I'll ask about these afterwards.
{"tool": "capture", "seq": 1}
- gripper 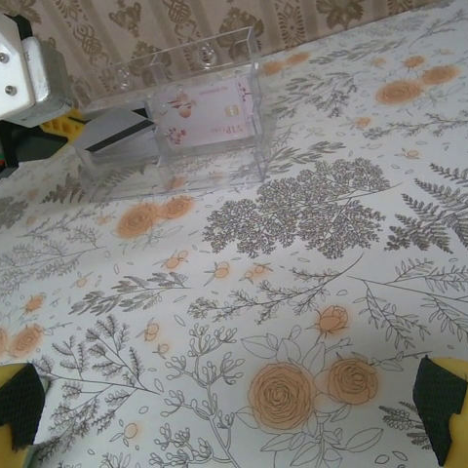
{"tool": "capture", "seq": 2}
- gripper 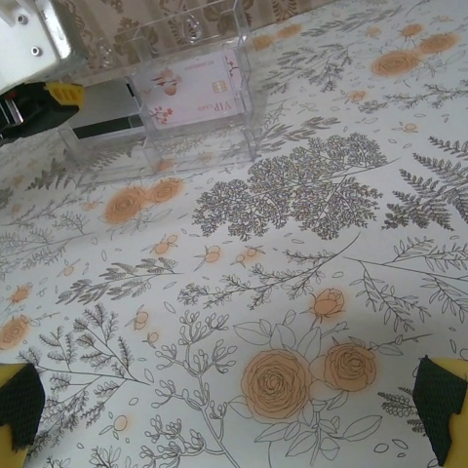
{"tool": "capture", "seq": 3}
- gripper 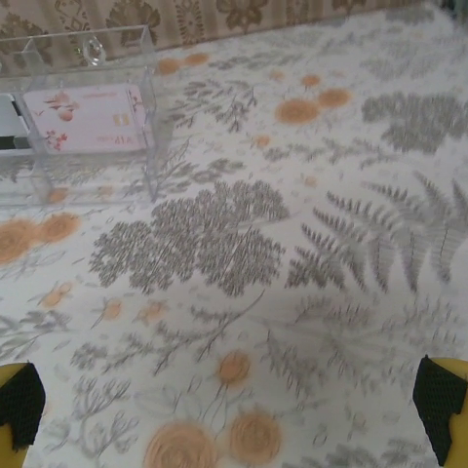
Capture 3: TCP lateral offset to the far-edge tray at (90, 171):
left: 12 cm
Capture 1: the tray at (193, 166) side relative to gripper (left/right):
left
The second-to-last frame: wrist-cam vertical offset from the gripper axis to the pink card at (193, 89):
up: 5 cm
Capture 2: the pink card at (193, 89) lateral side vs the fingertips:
left
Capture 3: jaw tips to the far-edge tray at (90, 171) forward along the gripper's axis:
27 cm
